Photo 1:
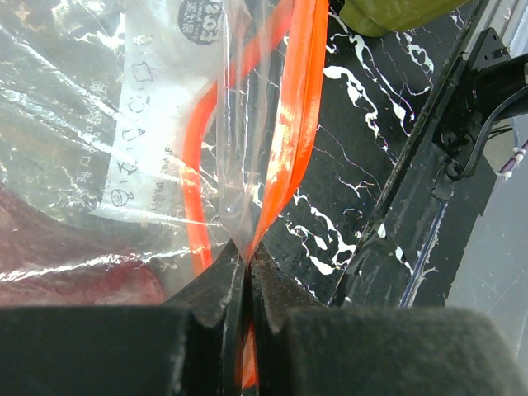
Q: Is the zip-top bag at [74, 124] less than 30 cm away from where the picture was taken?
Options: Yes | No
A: Yes
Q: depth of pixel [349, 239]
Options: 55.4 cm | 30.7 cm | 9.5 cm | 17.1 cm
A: 30.7 cm
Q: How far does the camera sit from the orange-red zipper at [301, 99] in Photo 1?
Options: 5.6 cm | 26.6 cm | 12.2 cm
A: 12.2 cm
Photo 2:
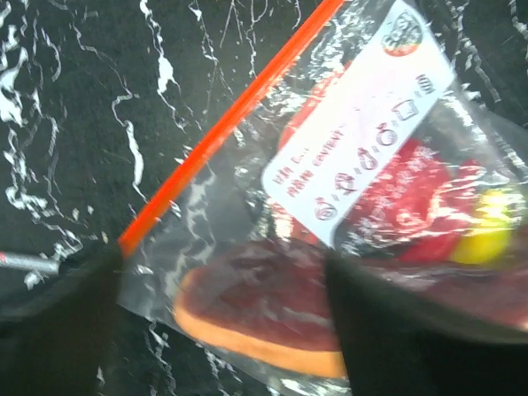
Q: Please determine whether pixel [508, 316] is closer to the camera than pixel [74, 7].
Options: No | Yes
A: Yes
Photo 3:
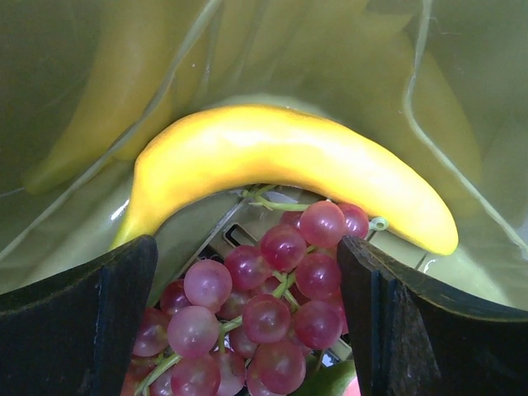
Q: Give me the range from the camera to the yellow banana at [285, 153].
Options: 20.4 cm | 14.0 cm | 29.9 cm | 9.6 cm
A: 14.0 cm
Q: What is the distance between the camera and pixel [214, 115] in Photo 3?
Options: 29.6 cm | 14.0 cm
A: 14.0 cm
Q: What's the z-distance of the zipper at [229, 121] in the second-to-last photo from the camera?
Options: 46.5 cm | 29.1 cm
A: 29.1 cm
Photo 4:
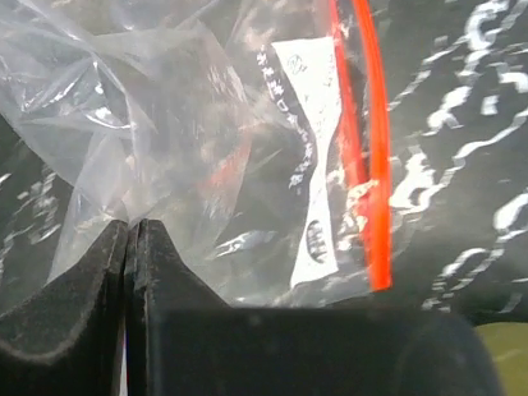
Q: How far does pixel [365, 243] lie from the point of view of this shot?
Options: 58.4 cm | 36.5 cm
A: 36.5 cm
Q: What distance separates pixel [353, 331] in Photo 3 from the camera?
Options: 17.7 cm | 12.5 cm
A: 12.5 cm
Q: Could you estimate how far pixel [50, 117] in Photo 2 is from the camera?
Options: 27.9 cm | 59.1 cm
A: 27.9 cm
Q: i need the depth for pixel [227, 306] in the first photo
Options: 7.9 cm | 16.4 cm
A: 7.9 cm
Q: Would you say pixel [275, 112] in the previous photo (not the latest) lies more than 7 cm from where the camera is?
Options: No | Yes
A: Yes
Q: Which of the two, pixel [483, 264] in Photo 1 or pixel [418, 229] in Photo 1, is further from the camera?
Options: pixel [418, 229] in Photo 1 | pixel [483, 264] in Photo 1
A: pixel [483, 264] in Photo 1
